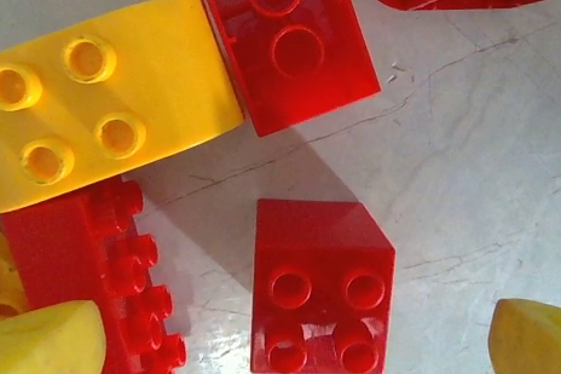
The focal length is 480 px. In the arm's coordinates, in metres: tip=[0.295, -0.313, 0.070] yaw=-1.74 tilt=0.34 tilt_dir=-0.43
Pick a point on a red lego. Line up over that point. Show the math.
Red lego: pixel (319, 286)
Where the gripper would land: (291, 304)
Error right in the image ≈ 0.007 m
Error up in the image ≈ 0.003 m
Image right, in the arm's axes = (cos(yaw), sin(yaw)) = (cos(-1.74), sin(-1.74)) = (-0.168, -0.986)
Image up, in the arm's axes = (-sin(yaw), cos(yaw)) = (0.986, -0.168)
Move = error right × image right + error up × image up = 0.007 × (-0.168, -0.986) + 0.003 × (0.986, -0.168) = (0.002, -0.007) m
Goal = tip + move = (0.295, -0.313) + (0.002, -0.007) = (0.297, -0.320) m
Length of the move = √(0.002² + (-0.007)²) = 0.007 m
Lined up before moving (within 0.02 m)? 0.007 < 0.02, so yes
